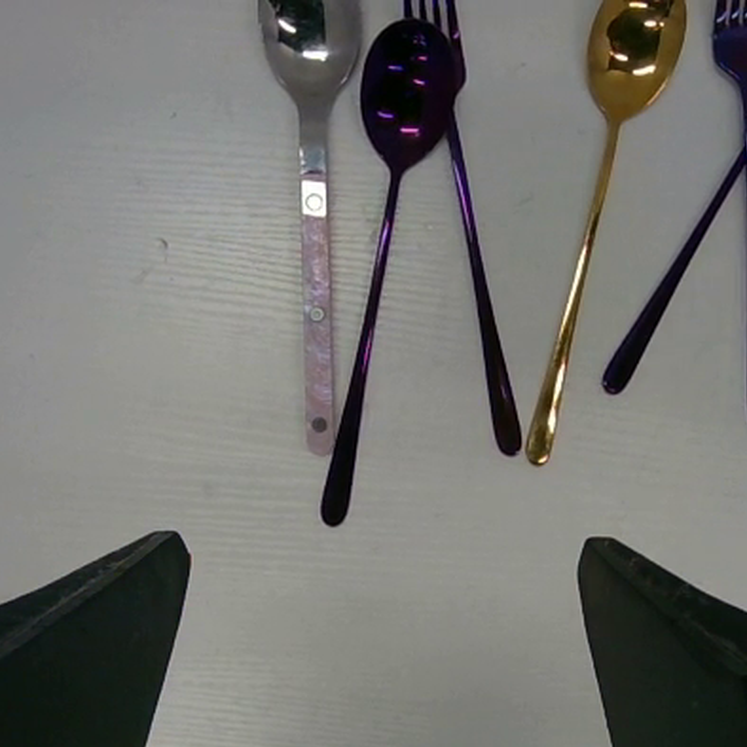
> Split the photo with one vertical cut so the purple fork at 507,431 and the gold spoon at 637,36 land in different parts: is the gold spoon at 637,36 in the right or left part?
Right
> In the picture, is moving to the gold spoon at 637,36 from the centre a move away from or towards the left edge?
Away from
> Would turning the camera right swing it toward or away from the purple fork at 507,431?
Toward
